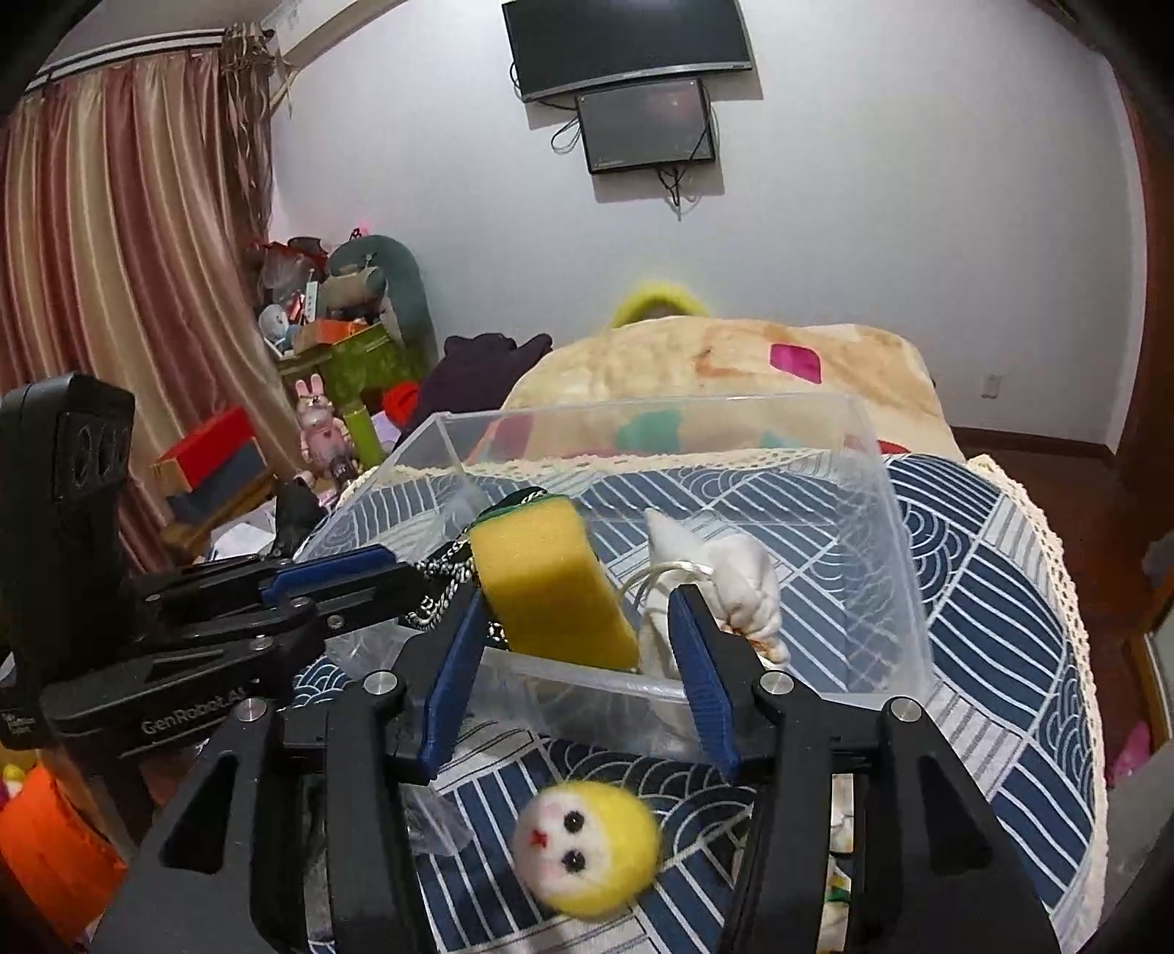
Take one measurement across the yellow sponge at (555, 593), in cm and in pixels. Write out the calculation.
Real span ≈ 3.2 cm
Endpoints: (499, 620), (603, 572)
Apparent span = √((603 - 499)² + (620 - 572)²) = 115 px
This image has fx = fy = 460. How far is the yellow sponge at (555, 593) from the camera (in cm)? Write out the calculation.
Depth = focal length · real span / apparent span = 460 · 3.2 / 115 = 12.8 cm
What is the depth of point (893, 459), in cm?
22.6
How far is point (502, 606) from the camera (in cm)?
12.0
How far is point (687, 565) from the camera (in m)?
0.147
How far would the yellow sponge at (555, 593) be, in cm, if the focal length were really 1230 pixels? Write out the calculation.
Depth = focal length · real span / apparent span = 1230 · 3.2 / 115 = 34.2 cm
